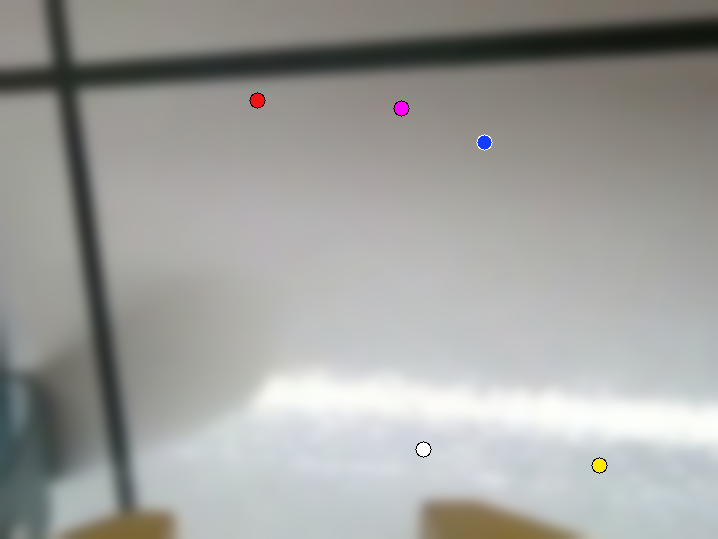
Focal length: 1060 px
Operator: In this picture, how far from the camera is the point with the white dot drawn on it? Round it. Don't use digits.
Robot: sixteen centimetres
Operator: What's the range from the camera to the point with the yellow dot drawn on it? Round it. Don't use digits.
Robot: fifteen centimetres
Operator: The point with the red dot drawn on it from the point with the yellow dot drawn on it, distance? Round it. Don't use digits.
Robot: seven centimetres
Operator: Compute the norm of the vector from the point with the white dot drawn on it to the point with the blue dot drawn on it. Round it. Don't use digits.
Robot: five centimetres
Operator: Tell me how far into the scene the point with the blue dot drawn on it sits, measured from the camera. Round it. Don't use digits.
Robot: fifteen centimetres
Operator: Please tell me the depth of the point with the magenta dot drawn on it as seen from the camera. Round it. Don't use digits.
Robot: fifteen centimetres
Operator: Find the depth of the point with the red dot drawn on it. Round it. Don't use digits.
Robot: fifteen centimetres
